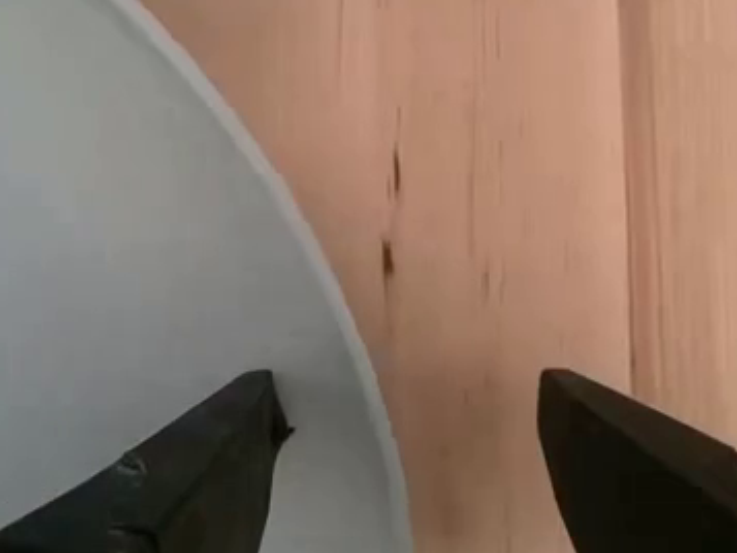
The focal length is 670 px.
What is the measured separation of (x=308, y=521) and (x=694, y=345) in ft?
0.224

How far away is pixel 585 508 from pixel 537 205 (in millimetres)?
45

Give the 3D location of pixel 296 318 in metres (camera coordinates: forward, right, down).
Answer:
(0.104, -0.011, 0.007)

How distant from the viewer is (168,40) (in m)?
0.100

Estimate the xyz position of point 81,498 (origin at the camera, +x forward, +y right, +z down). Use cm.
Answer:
(6.4, -2.8, 2.2)

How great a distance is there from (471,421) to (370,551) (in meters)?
0.026

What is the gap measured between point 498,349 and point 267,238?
4.0cm

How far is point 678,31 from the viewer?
11.0 centimetres

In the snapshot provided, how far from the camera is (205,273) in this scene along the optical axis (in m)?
0.104

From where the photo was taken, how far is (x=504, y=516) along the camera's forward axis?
0.105 meters

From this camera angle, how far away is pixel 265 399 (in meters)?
0.096

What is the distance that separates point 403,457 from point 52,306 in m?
0.060

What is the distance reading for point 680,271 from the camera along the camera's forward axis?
0.359 ft

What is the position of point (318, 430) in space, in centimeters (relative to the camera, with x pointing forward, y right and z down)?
(10.5, -0.8, 2.4)

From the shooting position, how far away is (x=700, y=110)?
0.110 m

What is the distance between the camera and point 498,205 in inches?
4.13

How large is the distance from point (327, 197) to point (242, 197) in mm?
14

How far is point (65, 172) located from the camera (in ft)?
0.333
